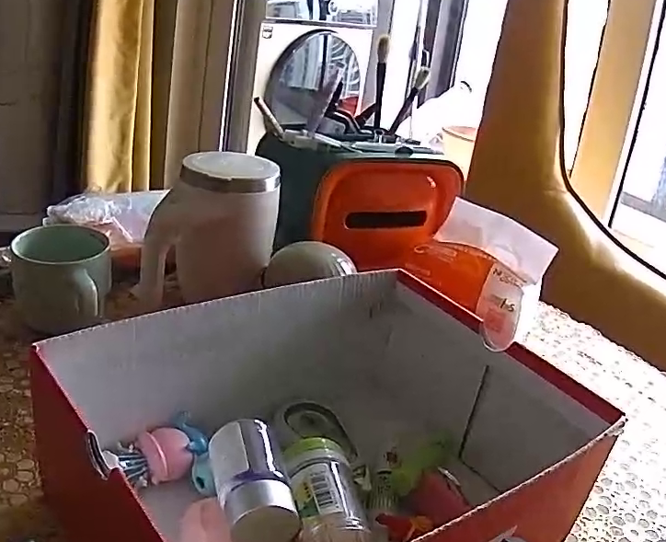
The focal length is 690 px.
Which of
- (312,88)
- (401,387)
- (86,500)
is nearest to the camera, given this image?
(86,500)

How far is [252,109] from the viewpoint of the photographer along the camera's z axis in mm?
2062

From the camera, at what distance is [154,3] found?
1.717 m

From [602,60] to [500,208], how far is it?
1.282 feet

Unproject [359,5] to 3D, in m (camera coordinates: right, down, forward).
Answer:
(0.105, -0.944, 2.317)

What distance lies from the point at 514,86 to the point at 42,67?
1266mm

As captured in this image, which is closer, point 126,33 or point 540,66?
point 540,66

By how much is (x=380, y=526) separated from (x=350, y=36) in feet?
7.089

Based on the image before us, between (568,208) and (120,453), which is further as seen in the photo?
(568,208)

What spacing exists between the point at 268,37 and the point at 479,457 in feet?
5.852

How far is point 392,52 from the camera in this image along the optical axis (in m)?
2.722

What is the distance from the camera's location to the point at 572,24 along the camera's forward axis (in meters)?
1.111

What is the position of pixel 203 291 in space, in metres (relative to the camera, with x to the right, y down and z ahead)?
(-0.116, 0.017, 0.616)

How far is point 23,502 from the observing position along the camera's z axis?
0.375m

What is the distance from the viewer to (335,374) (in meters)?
0.506

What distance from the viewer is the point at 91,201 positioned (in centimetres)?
68.6

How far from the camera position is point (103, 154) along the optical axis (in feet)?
5.798

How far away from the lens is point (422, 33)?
286.2 cm

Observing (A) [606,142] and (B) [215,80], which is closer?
(A) [606,142]

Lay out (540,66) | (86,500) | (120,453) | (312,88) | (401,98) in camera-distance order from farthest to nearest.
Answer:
(401,98) > (312,88) > (540,66) > (120,453) > (86,500)

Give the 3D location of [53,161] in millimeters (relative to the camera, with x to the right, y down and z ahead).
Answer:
(-787, -334, 1852)

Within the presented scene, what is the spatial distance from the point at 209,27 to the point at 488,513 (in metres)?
1.765

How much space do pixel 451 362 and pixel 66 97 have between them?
1640mm
